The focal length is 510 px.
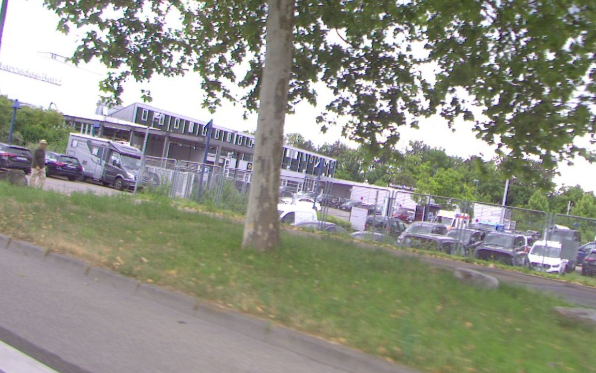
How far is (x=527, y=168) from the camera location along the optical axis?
30.7ft

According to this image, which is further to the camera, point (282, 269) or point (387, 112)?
point (387, 112)

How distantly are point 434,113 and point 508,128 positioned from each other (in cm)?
172

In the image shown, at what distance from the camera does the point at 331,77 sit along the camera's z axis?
11724mm

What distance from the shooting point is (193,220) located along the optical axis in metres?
13.4

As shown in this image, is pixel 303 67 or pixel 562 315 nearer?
pixel 562 315

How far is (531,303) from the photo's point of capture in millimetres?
7262

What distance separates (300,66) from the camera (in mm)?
11957

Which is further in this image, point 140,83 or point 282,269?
point 140,83

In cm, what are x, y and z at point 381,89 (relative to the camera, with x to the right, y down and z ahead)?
(201, -223, 1209)

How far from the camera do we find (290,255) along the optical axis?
801 centimetres

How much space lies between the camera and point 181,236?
931 centimetres

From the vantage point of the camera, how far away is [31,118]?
41.9 metres

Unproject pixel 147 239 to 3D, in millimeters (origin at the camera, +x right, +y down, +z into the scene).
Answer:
(-2395, 835, 8676)

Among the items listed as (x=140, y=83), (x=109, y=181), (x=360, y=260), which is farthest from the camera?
(x=109, y=181)

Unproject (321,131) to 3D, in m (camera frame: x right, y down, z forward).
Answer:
(0.61, -1.31, 12.65)

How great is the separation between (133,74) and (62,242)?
630cm

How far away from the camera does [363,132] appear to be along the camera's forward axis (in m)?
12.9

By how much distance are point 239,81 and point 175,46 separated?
1960mm

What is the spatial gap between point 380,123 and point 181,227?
4768 millimetres

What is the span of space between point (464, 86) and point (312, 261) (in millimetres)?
4313

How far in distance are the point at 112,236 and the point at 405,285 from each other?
4.84 meters

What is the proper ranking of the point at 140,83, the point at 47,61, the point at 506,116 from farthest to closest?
the point at 47,61 > the point at 140,83 > the point at 506,116
